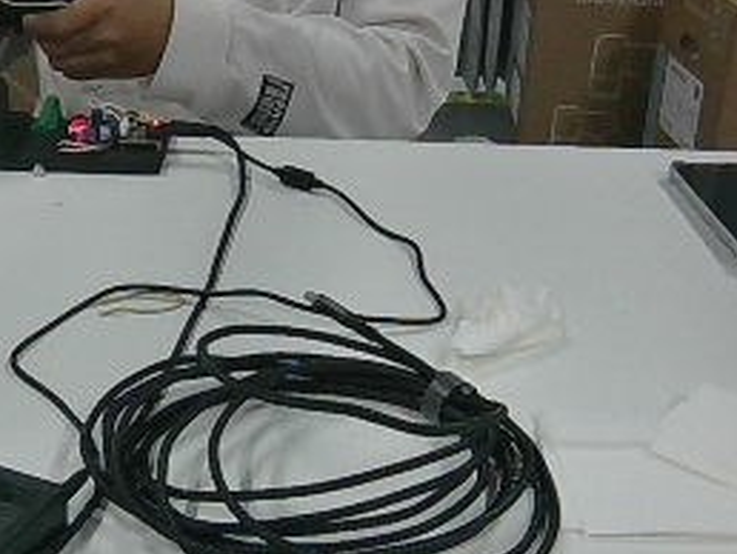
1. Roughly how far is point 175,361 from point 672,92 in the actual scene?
2.129 m
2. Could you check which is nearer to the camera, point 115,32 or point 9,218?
point 9,218
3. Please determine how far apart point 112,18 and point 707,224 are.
0.524 m
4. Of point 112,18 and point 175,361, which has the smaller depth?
point 175,361
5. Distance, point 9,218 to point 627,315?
0.410 m
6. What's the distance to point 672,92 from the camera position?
2.669 m
